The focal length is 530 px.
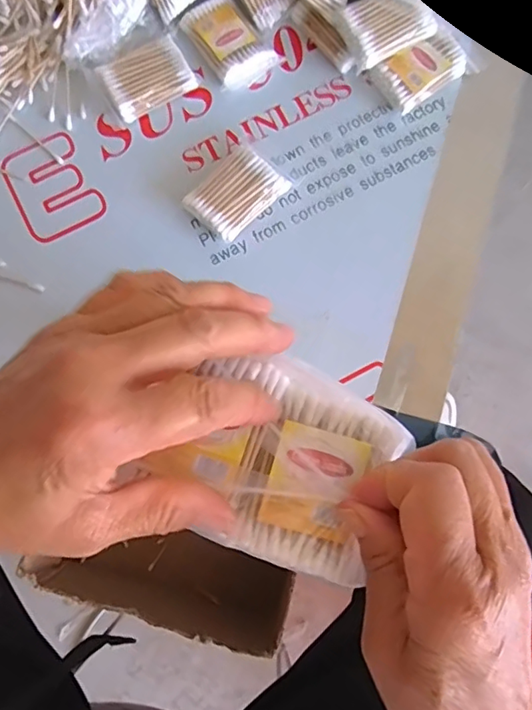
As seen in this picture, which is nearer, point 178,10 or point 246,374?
point 246,374

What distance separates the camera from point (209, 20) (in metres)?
0.469

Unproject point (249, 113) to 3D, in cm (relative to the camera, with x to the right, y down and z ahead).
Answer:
(-1.5, -21.7, 47.6)

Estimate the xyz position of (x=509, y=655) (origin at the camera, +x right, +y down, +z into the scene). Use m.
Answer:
(0.082, 0.101, 0.177)

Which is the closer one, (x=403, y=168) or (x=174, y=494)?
(x=174, y=494)

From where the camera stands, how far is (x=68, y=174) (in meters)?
0.468

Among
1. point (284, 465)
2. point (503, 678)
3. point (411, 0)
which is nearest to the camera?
point (503, 678)

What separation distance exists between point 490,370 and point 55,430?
0.834 metres

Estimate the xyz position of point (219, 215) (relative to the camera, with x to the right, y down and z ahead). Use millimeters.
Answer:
(-39, -117, 443)

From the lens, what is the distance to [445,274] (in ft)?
1.472

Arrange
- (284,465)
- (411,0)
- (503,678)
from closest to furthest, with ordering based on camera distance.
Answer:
1. (503,678)
2. (284,465)
3. (411,0)

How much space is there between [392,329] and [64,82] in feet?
1.193

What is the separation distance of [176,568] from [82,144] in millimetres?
598

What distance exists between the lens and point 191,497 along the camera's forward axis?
20.0 centimetres

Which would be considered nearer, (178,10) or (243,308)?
(243,308)

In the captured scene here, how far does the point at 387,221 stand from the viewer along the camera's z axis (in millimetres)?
462

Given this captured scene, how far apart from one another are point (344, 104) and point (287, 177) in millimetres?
90

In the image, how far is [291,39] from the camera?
494 mm

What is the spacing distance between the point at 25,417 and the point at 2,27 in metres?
0.466

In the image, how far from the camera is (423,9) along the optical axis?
1.491 ft

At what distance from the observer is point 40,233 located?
455 mm

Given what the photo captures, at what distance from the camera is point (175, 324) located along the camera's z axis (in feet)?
0.632

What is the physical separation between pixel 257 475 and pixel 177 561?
2.085 feet
